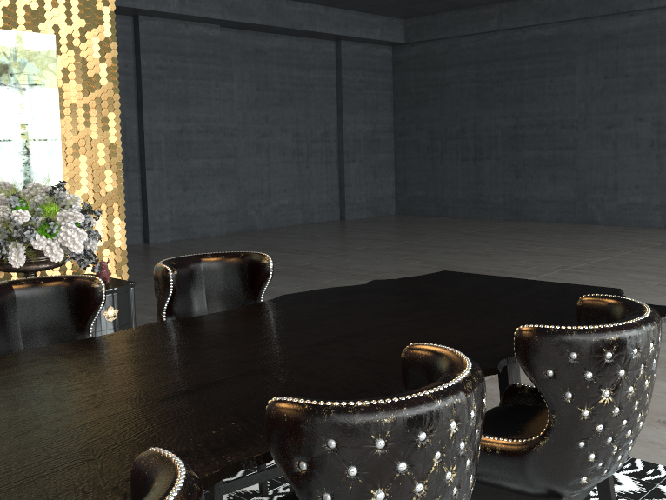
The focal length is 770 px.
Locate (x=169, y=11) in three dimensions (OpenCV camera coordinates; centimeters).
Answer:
(-267, -389, 1252)

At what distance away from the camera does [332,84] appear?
1620cm

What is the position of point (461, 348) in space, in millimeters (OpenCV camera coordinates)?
(384, 293, 2307)

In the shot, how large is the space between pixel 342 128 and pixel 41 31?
1161cm

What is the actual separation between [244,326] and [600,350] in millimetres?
1300

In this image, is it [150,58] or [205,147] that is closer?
[150,58]

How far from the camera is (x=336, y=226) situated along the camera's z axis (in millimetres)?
15305

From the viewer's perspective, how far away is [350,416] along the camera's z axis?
4.26 ft

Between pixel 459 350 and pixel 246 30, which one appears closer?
pixel 459 350

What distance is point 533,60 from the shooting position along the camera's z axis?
1473 centimetres

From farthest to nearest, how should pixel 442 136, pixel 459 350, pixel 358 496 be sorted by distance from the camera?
pixel 442 136 → pixel 459 350 → pixel 358 496

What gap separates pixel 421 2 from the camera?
578 inches

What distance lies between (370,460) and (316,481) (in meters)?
0.10

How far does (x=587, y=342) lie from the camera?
69.7 inches

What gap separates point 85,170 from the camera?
5243 millimetres

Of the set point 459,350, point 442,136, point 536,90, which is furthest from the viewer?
point 442,136

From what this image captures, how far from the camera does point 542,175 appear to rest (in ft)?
48.8

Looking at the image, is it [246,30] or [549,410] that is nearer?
[549,410]

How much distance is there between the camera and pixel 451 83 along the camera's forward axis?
636 inches

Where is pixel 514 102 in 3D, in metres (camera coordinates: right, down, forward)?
(3.62, -2.95, 15.14)

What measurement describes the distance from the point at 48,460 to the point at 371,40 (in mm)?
15436

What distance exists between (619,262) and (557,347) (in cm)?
856

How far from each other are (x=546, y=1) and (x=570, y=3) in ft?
1.69
